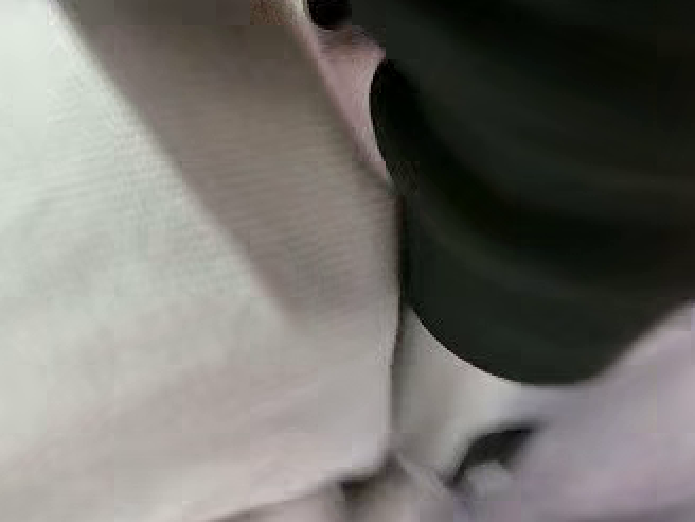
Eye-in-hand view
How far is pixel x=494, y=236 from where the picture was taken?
2.9 inches

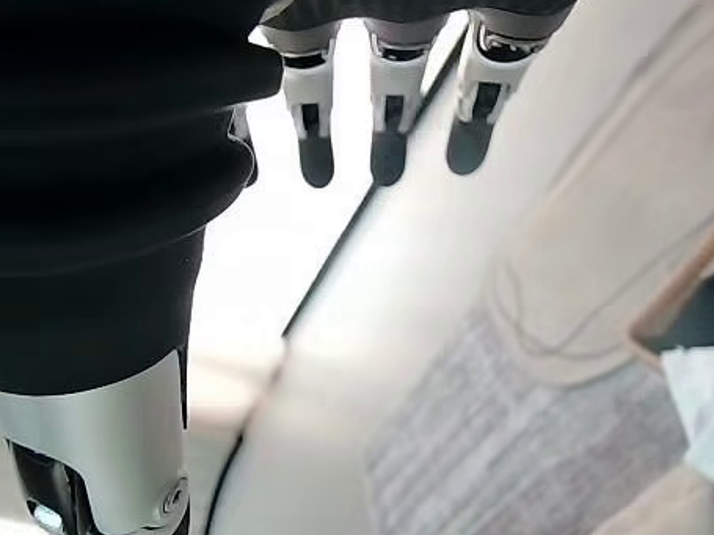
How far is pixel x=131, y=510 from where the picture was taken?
3.1 inches

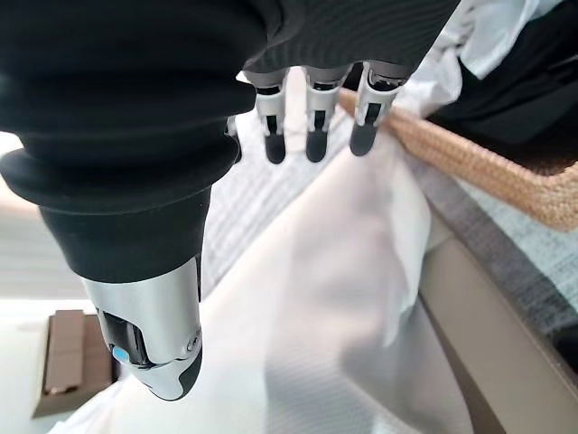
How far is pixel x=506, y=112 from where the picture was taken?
12.6 inches

